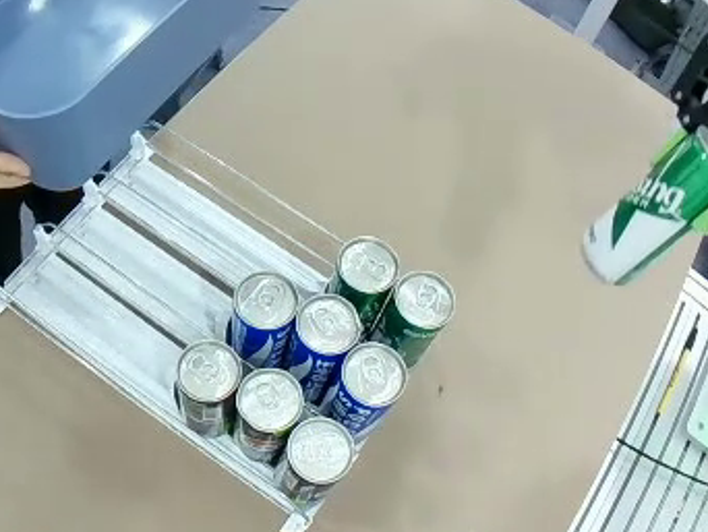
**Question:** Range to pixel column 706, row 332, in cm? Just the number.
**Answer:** 99.3

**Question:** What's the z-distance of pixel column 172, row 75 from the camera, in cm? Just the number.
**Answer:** 53.4

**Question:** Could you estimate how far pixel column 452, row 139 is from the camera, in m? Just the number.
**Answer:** 0.868

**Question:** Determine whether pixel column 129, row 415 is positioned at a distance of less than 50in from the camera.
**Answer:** Yes

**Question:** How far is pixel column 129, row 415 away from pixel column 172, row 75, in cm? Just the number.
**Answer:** 31.4

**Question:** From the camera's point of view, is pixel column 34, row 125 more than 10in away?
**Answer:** Yes

